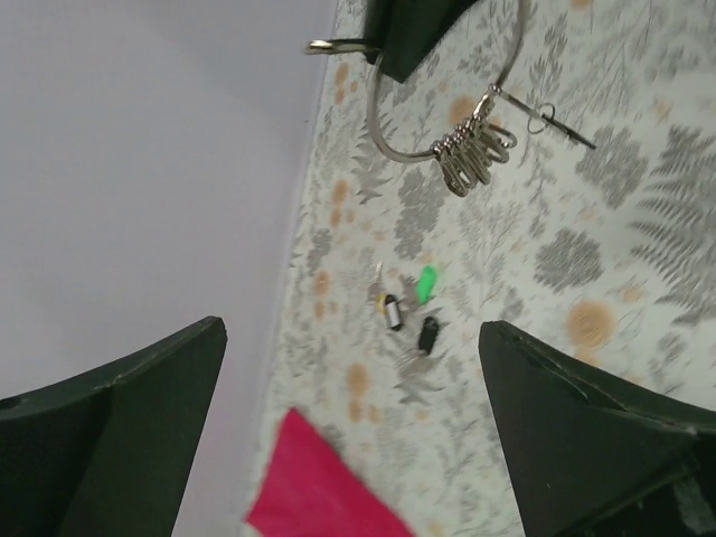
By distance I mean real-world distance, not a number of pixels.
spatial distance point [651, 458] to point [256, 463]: 0.798 m
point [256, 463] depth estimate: 0.765 m
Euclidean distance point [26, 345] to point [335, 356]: 0.414 m
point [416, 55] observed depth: 0.146 m
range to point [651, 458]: 0.064 m
